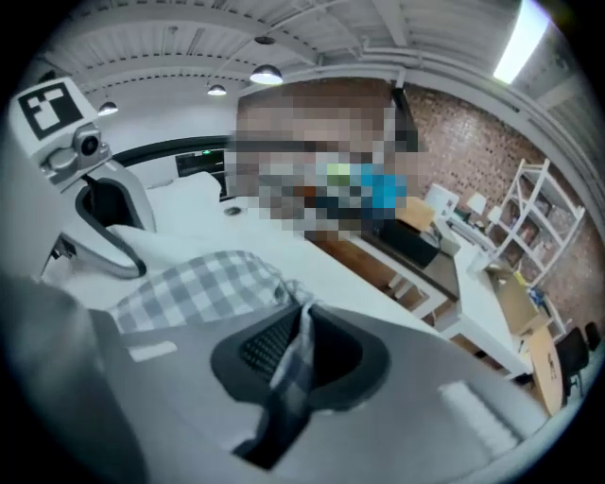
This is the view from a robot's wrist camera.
**Question:** depth from camera for the point at column 339, row 240
Report lengths in metres. No need to be exact.
**Answer:** 1.7 m.

**Question:** Distance from camera: which is greater, the point at column 354, row 265 or the point at column 342, row 243?
**Answer:** The point at column 342, row 243.

**Question:** At what distance from the camera does the point at column 343, row 261 appear in metres? No need to be exact.
**Answer:** 1.5 m.

**Question:** is the point at column 319, row 244 behind the point at column 299, row 256 depth-wise
True or false?
**Answer:** True.

